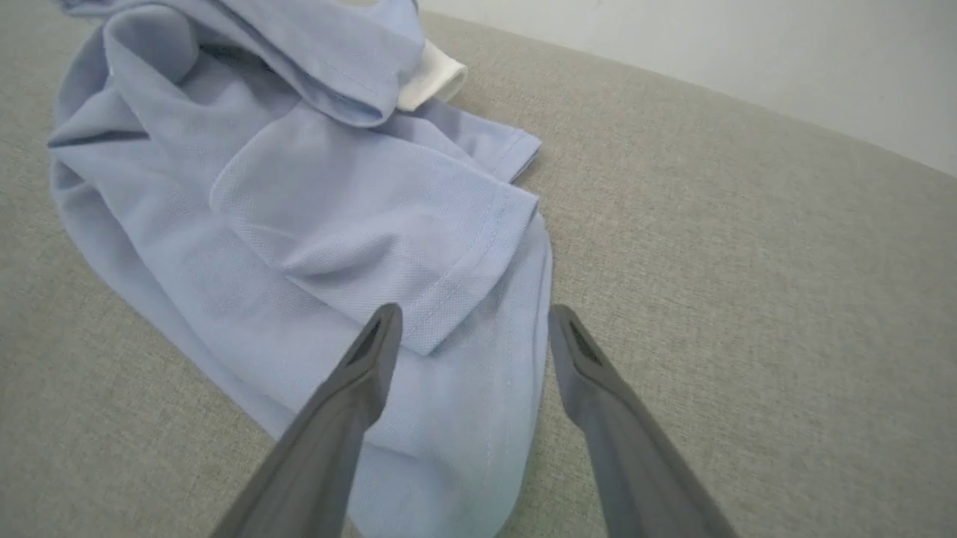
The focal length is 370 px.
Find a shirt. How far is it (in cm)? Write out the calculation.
Location: (321, 217)
Endpoints: (93, 269), (551, 269)
Size in pixels = 551 - 93 = 458 px
Real size ≈ 19.9 cm
Distance = focal length × real size / size in pixels = 370 × 19.9 / 458 = 16.1 cm
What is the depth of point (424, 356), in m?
0.140
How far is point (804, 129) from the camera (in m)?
0.291
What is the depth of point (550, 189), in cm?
21.0
